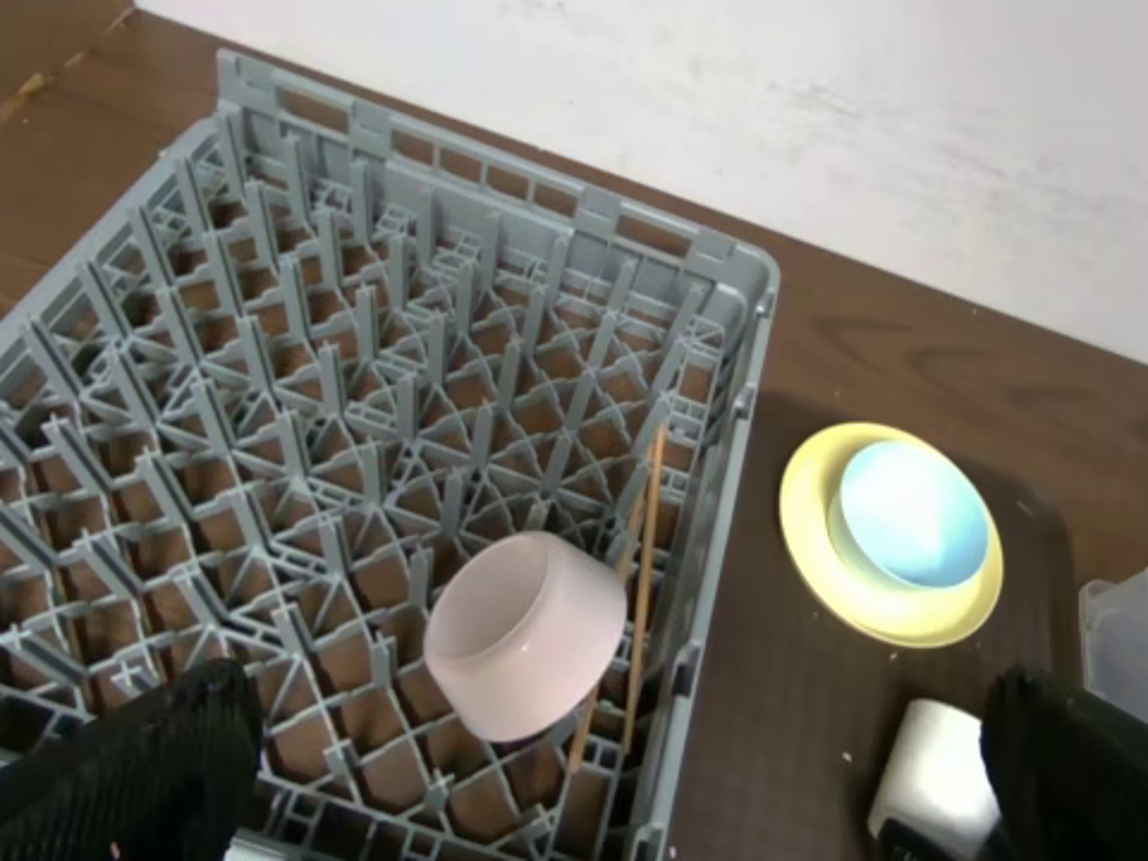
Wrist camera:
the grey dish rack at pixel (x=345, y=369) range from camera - 0.578 m.
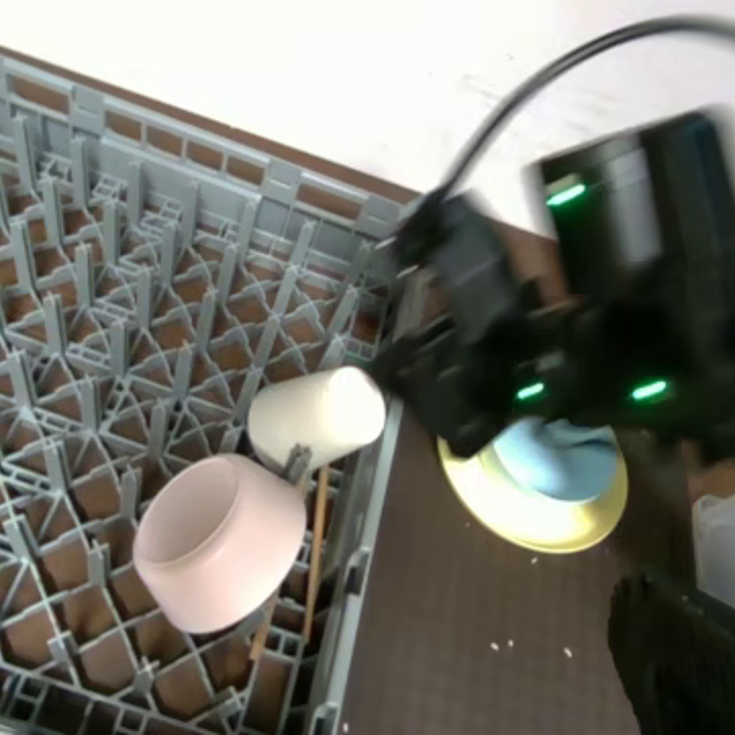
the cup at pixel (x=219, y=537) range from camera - 0.394 m.
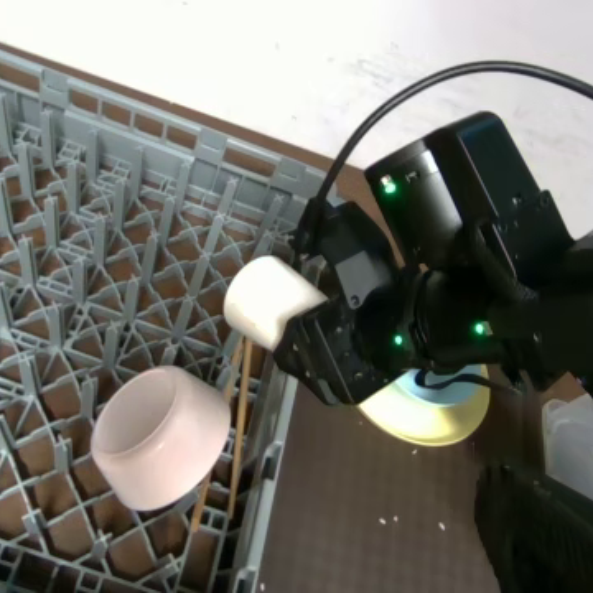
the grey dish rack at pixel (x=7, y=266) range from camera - 0.563 m.
